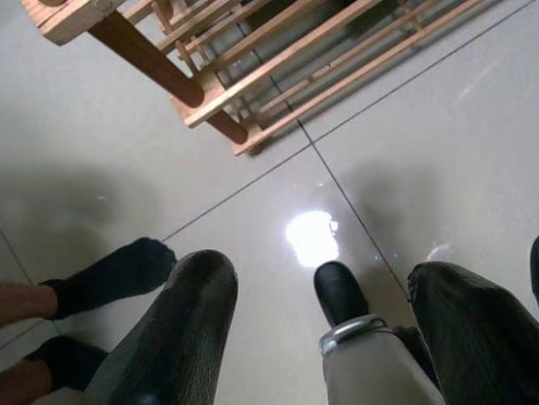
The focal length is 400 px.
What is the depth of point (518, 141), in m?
0.616
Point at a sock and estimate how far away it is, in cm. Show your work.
Position in the image: (137, 266)
Edge pixels: (100, 261), (117, 298)
Apparent size = √((117 - 100)² + (298 - 261)²) = 41 px
Physical size ≈ 7.3 cm
Distance = focal length · physical size / apparent size = 400 · 7.3 / 41 = 71.2 cm
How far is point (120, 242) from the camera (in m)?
0.706
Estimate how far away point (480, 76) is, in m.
0.616
